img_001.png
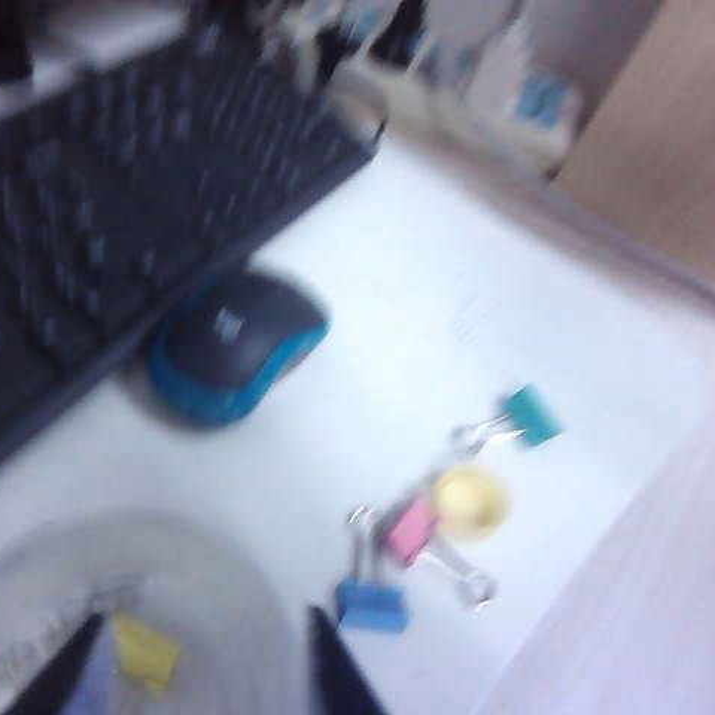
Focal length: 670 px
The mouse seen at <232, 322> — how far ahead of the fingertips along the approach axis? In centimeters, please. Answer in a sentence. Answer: The gripper's remaining advance to be level with the mouse seen at <232, 322> is 19.2 centimeters.
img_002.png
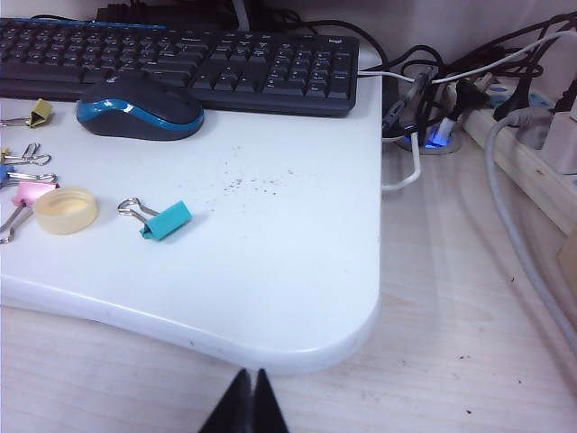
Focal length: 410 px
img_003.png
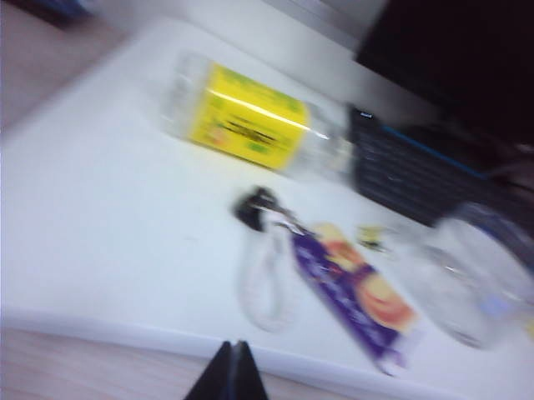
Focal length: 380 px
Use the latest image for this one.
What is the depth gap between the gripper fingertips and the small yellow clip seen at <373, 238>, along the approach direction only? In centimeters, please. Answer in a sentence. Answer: Looking down the gripper's axis, the fingertips are behind the small yellow clip seen at <373, 238> by 21.3 centimeters.
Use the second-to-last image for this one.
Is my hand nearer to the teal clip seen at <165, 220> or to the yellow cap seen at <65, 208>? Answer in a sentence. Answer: Of the teal clip seen at <165, 220> and the yellow cap seen at <65, 208>, the manipulator's fingertips sit nearer to the teal clip.
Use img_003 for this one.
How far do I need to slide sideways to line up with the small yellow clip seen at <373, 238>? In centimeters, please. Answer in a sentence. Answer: The left/right displacement of the small yellow clip seen at <373, 238> relative to the tool tip is 9.5 centimeters to the right.
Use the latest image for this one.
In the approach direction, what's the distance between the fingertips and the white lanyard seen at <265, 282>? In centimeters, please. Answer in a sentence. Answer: The approach-axis offset between the TCP and the white lanyard seen at <265, 282> is 11.5 centimeters.
